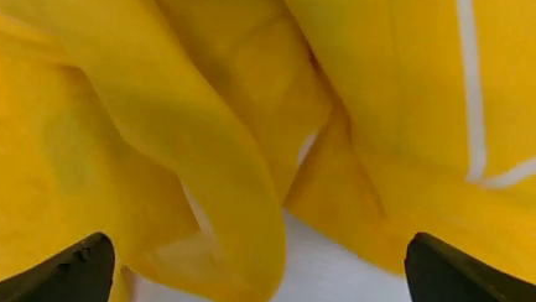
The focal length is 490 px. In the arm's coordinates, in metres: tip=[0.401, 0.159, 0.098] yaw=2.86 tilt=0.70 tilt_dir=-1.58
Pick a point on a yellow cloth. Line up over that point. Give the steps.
Yellow cloth: at (112, 50)
Spot straight below the gripper: (306, 179)
Gap right in the picture ≈ -0.058 m
Gap up in the picture ≈ 0.061 m
Picture right, in the arm's axes = (cos(yaw), sin(yaw)) = (cos(2.86), sin(2.86)) = (-0.961, 0.278)
Picture up, in the arm's axes = (-sin(yaw), cos(yaw)) = (-0.278, -0.961)
Move = gap right · picture right + gap up · picture up = -0.058 · (-0.961, 0.278) + 0.061 · (-0.278, -0.961) = (0.039, -0.075) m
Goal = tip + move = (0.401, 0.159) + (0.039, -0.075) = (0.440, 0.084) m
Distance to move = √(0.039² + (-0.075)²) = 0.085 m
Already lined up (within 0.02 m)? 0.085 ≥ 0.02, so no
